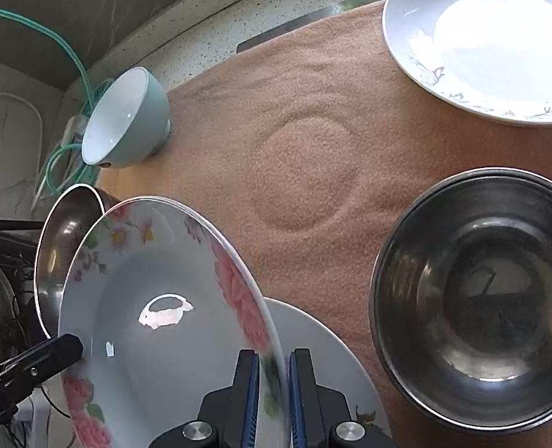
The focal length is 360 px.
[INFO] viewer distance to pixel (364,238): 8.5 inches
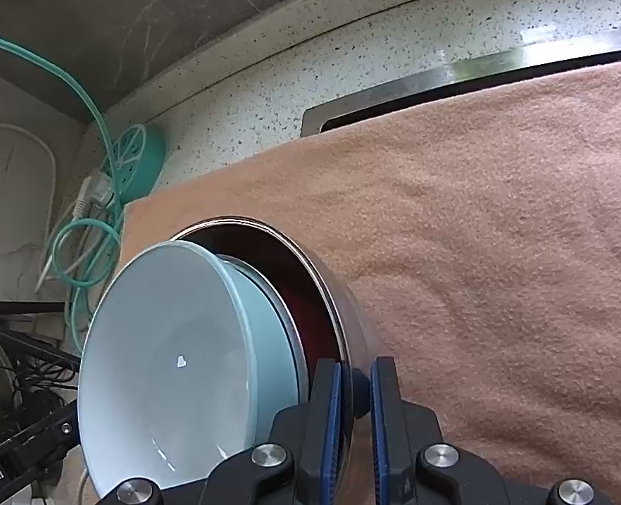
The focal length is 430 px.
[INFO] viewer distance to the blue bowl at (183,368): 6.5 inches
